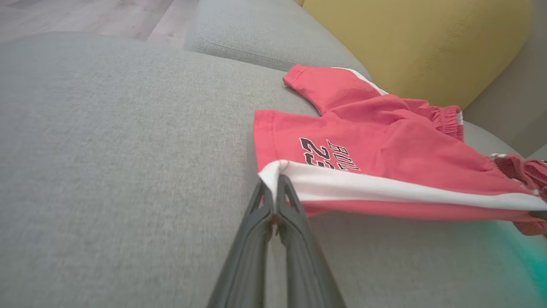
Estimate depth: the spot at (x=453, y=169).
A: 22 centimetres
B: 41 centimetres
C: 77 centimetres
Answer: A
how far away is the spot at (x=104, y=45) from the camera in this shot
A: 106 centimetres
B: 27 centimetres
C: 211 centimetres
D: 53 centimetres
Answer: B
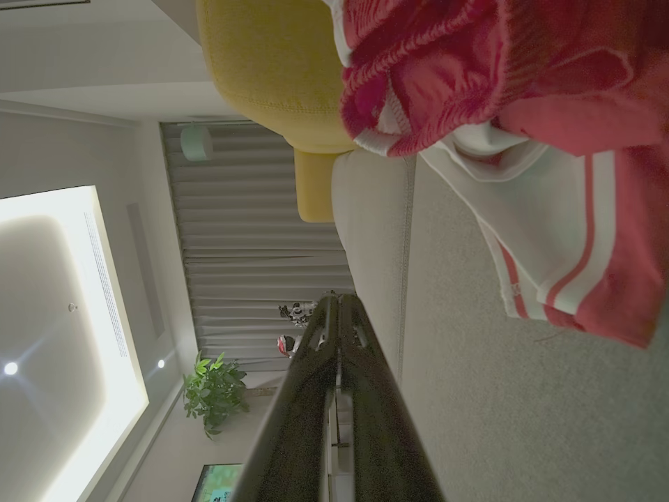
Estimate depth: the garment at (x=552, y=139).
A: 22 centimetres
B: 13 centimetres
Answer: B
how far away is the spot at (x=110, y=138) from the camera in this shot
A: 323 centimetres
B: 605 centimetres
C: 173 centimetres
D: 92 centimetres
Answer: A
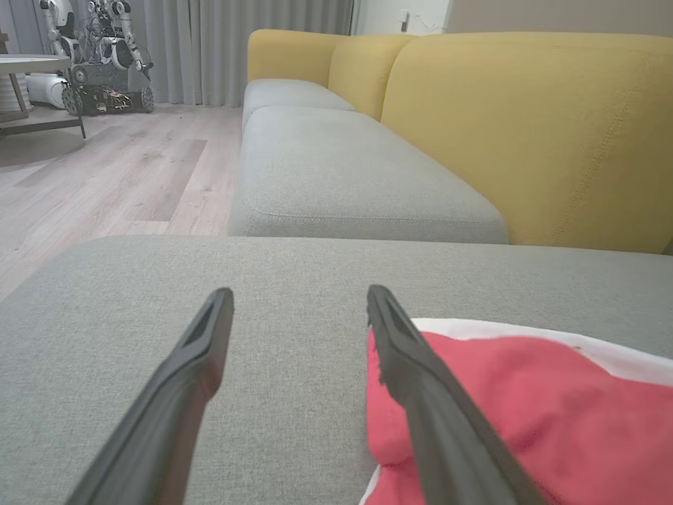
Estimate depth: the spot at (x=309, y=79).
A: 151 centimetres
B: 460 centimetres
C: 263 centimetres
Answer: C
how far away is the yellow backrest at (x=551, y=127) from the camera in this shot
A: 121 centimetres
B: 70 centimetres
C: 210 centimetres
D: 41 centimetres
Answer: B
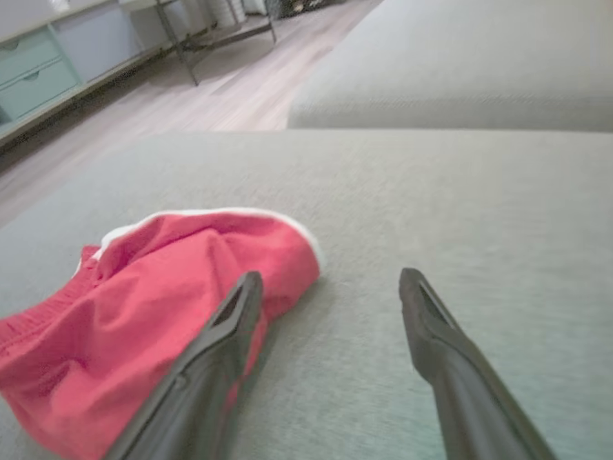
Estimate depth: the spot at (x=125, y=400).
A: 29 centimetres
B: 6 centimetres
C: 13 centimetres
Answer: C
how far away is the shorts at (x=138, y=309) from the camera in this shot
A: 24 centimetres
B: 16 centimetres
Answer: B
